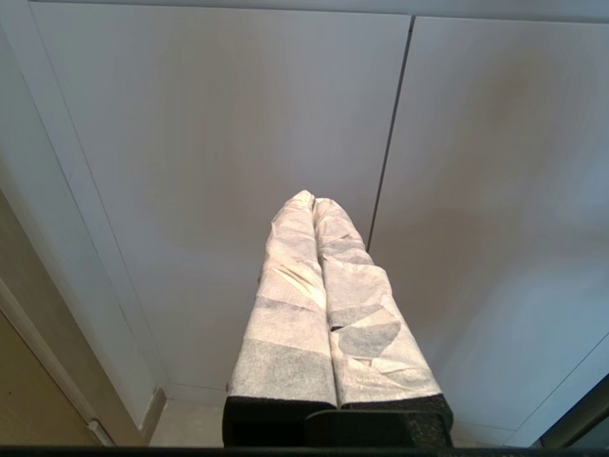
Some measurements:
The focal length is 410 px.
sensor-to-surface at 94,169 distance (centimetres) = 62.6
camera-to-surface at 518,127 distance (centimetres) = 54.4
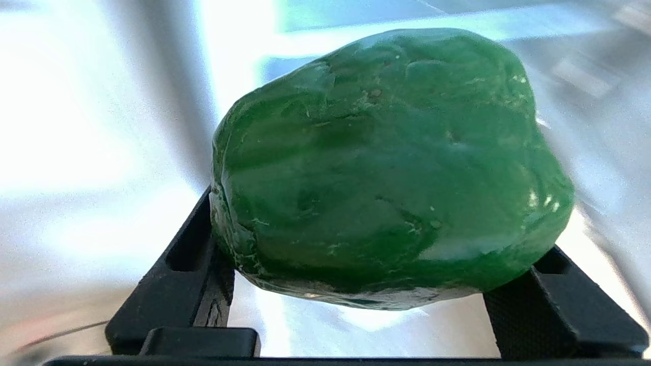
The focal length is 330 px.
sensor-to-surface at 312,29 distance (centimetres) = 35.2
camera-to-surface at 137,20 distance (centimetres) = 27.6
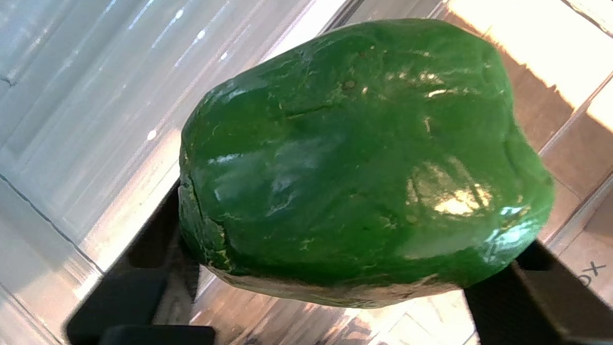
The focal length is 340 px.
sensor-to-surface at 72,180 distance (centimetres) = 25.7
camera-to-surface at 40,111 distance (centimetres) = 26.5
